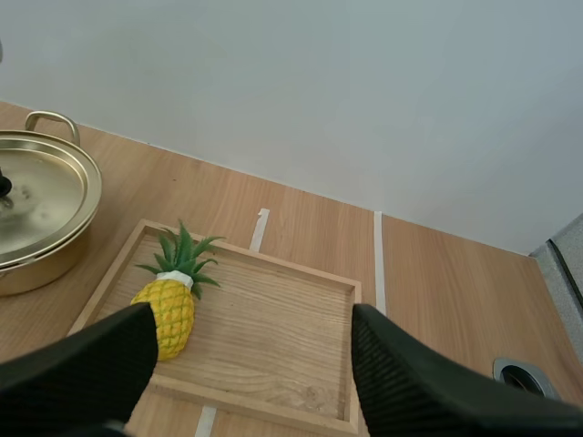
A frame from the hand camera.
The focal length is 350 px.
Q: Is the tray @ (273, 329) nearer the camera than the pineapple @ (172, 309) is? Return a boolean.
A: False
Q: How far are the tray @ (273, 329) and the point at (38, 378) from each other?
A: 31.2 cm
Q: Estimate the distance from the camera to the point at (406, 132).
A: 44.0 cm
